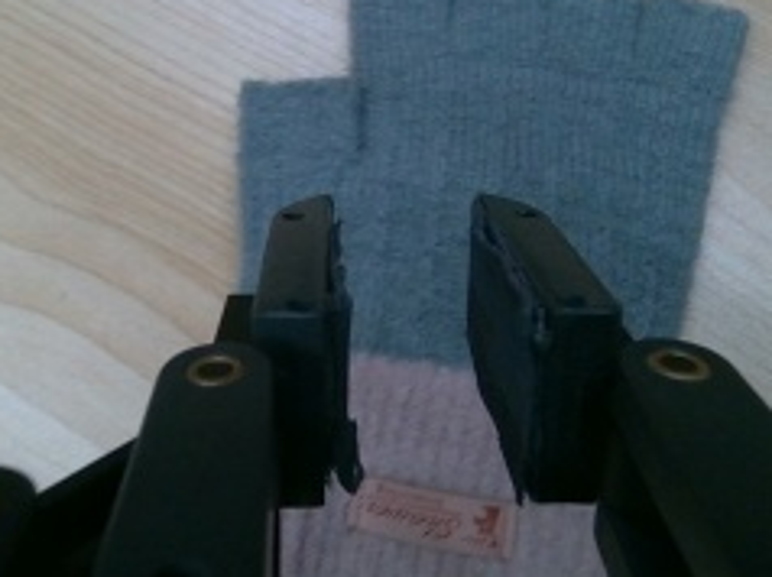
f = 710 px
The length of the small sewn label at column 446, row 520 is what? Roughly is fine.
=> Around 4 cm.
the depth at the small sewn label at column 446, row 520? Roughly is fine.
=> Around 15 cm.
